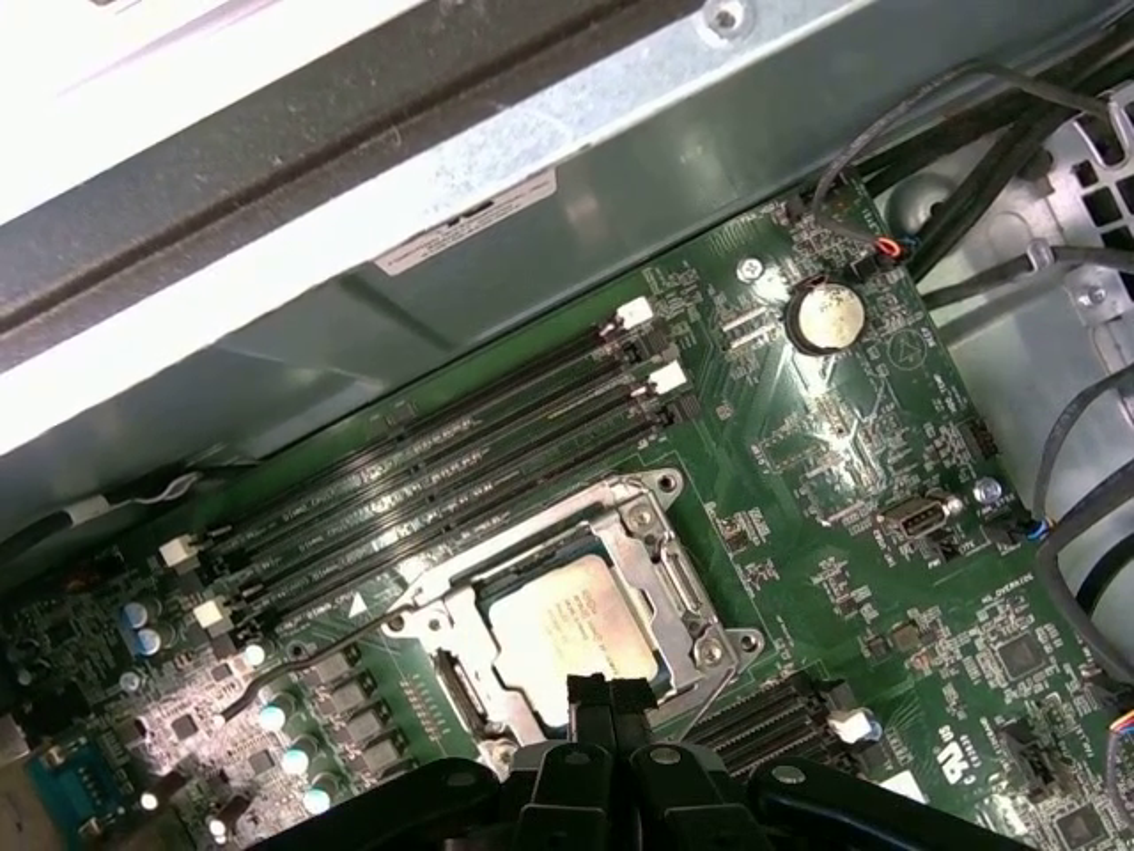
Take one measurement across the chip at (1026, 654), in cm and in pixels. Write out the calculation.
True size ~ 1.3 cm
Endpoints: (1003, 666), (1041, 647)
Size in pixels = sqrt((1041 - 1003)**2 + (666 - 647)**2) = 42 px
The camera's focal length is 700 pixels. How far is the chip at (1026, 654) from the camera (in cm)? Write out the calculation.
Distance = focal length * true size / size in pixels = 700 * 1.3 / 42 = 21.7 cm
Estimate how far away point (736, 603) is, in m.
0.217
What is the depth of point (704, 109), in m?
0.110
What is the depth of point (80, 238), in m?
0.064
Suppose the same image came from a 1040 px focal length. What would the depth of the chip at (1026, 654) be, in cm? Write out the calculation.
Distance = focal length * true size / size in pixels = 1040 * 1.3 / 42 = 32.2 cm
